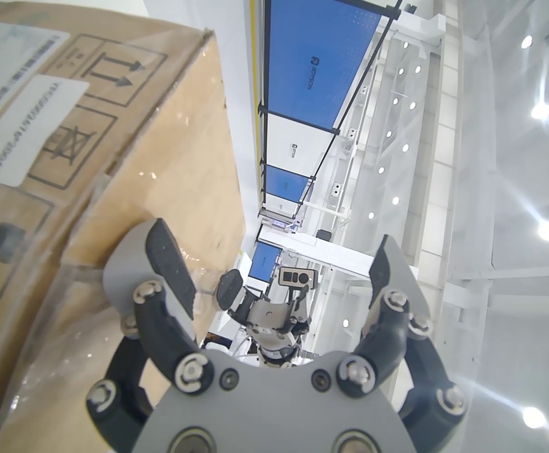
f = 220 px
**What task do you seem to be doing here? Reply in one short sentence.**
I seem to be handling a cardboard box, perhaps together with another gripper.

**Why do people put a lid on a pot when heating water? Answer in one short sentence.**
A lid keeps heat in, so the water boils sooner.

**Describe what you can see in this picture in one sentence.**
My grey and black gripper is next to a brown cardboard box with printed symbols and a white label, with another robotic gripper, blue and white panels and a brightly lit white ceiling beyond.

**Give the range difference of the spot at pixel (244, 25) relative to the box at pixel (114, 144). (in centimetres) Digits only.**
169

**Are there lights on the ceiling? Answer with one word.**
Yes

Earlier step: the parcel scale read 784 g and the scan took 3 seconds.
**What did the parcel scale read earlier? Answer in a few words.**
784 g

